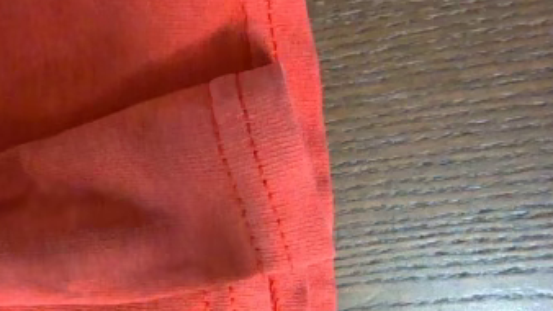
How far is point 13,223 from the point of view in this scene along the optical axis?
115 mm

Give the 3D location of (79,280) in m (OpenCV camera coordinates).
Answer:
(-0.046, 0.029, 0.117)

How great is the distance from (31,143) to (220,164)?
1.71 inches

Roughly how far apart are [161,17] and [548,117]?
3.49 inches

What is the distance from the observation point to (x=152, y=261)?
118 mm

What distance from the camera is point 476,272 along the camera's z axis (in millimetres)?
132

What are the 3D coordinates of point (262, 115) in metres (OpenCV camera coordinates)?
(-0.003, -0.008, 0.114)

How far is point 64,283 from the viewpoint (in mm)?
116

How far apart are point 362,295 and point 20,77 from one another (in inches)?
3.80

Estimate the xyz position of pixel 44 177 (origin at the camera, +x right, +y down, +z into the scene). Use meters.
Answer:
(-0.052, 0.005, 0.114)

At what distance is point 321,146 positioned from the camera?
0.410 feet

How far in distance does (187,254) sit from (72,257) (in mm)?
27

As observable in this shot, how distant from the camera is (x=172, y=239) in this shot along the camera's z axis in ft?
0.39

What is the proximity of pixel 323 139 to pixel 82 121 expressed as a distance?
56 millimetres

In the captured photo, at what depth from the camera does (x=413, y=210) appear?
0.13 meters

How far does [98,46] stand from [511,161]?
97 mm

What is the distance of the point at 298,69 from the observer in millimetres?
121

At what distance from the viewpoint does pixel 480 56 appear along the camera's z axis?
0.13 metres
